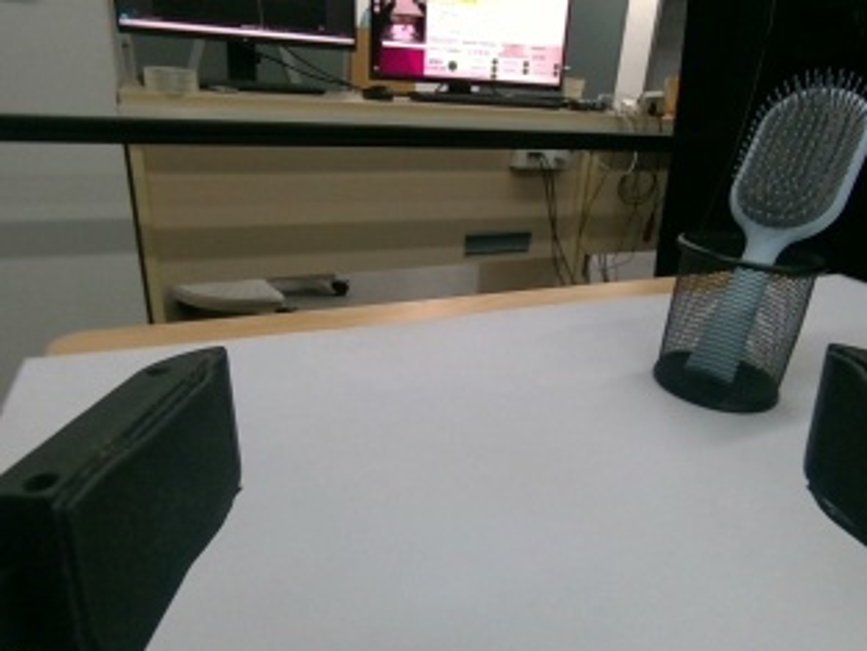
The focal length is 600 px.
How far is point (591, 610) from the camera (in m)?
0.230
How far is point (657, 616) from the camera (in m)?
0.229
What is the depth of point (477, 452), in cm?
32.5
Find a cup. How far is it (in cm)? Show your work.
Pixel: (740, 394)
Endpoints: (719, 407), (748, 263)
Size in pixels = √((748 - 719)² + (407 - 263)²) = 147 px
Actual size ≈ 9.4 cm
Distance from the camera = focal length × actual size / size in pixels = 600 × 9.4 / 147 = 38.4 cm
